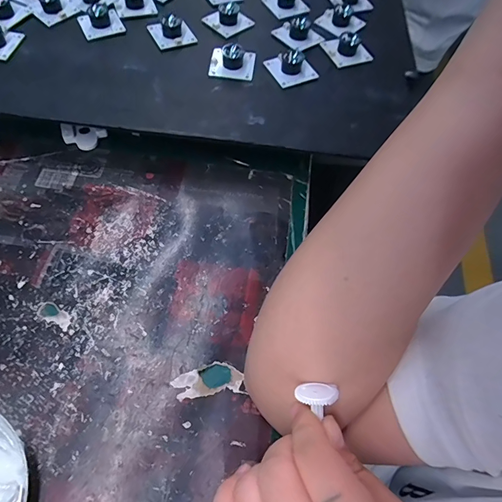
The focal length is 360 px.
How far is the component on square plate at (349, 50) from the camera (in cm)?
39.0
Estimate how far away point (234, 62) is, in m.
0.36
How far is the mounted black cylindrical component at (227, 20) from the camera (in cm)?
40.0
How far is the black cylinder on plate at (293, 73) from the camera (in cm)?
37.2
